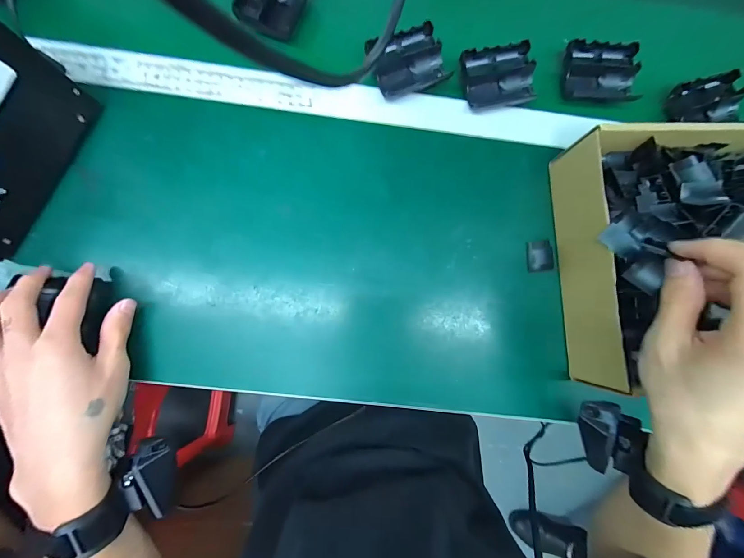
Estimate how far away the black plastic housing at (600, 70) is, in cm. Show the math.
Edges: (562, 68), (641, 68)
Actual size: about 9.0 cm
Size in the image = 641 - 562 = 79 px
Focal length: about 320 px
Distance from the camera = focal length * actual size / size in the image = 320 * 9.0 / 79 = 36.5 cm
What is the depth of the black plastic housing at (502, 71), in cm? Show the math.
Edges: (461, 80), (535, 67)
Actual size: about 8.5 cm
Size in the image = sqrt((535 - 461)^2 + (80 - 67)^2) = 75 px
Distance from the camera = focal length * actual size / size in the image = 320 * 8.5 / 75 = 36.3 cm
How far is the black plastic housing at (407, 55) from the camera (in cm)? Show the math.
Edges: (373, 73), (441, 45)
Actual size: about 8.2 cm
Size in the image = sqrt((441 - 373)^2 + (73 - 45)^2) = 74 px
Distance from the camera = focal length * actual size / size in the image = 320 * 8.2 / 74 = 35.5 cm
